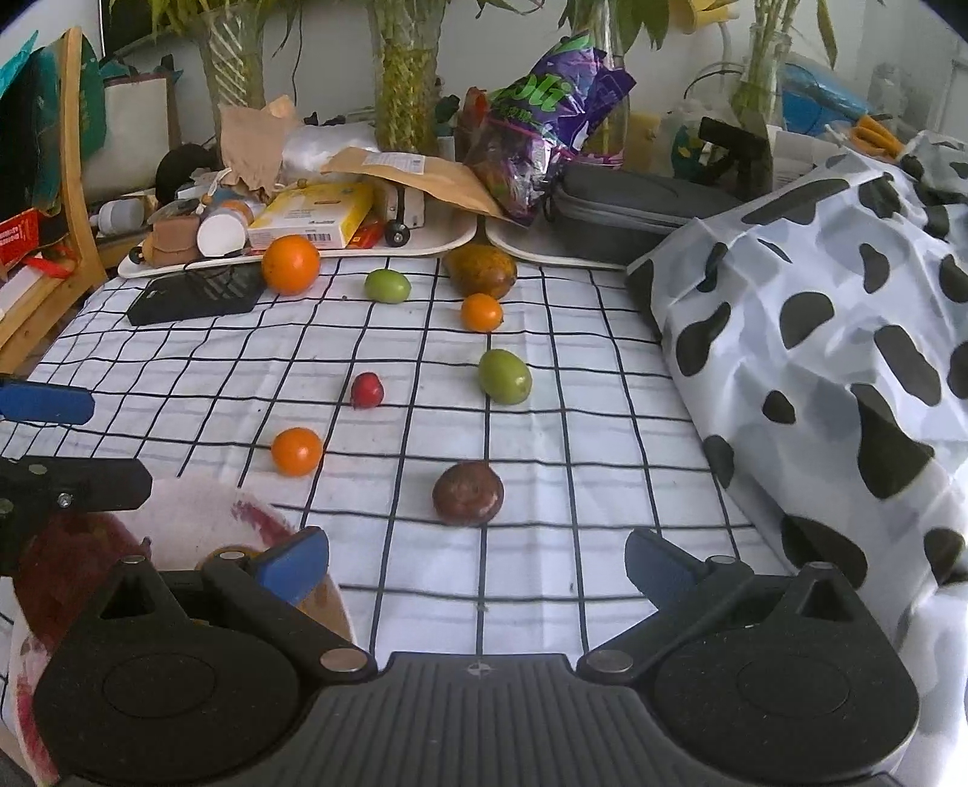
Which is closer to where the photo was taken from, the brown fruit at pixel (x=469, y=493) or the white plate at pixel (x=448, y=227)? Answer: Weighing the brown fruit at pixel (x=469, y=493) against the white plate at pixel (x=448, y=227) for camera distance, the nearer is the brown fruit.
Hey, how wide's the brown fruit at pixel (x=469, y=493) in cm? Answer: The span of the brown fruit at pixel (x=469, y=493) from edge to edge is 3.4 centimetres.
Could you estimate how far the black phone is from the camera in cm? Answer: From the viewpoint of this photo, the black phone is 35.2 centimetres away.
